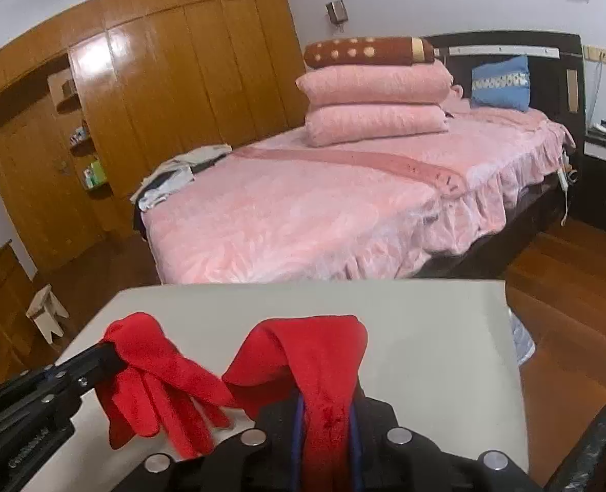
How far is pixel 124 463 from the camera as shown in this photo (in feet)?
0.642

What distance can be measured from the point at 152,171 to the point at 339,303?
2939 millimetres

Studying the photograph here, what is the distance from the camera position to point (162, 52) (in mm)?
2383

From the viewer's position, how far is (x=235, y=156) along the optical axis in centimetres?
175.3

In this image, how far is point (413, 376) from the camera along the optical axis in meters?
0.219

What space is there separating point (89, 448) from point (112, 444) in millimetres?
137

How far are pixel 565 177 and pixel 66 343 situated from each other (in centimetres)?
280.9

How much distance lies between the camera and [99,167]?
251.5 centimetres

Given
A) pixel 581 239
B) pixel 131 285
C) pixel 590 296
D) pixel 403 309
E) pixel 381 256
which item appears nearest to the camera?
pixel 403 309

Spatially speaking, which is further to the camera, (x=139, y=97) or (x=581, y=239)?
(x=139, y=97)

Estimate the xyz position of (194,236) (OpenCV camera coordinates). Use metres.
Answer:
(-0.261, -0.029, 0.731)

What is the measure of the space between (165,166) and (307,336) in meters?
1.760

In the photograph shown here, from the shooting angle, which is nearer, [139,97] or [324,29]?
[139,97]

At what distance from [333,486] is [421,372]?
0.575ft

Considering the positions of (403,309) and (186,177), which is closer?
(403,309)

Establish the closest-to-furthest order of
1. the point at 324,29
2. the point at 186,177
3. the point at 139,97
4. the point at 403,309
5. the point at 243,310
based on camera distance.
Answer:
the point at 403,309 → the point at 243,310 → the point at 186,177 → the point at 139,97 → the point at 324,29

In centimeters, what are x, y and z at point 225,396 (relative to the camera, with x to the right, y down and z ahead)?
(-4.9, 9.0, 17.3)

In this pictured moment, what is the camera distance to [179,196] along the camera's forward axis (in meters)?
1.220

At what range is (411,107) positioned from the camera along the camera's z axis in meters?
1.147

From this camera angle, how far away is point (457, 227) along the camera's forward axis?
2.463ft

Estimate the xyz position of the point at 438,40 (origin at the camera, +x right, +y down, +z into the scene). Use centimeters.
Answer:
(90.9, -152.6, 175.3)

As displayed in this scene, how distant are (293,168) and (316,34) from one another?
262.8cm

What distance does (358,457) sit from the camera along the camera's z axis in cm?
6.6
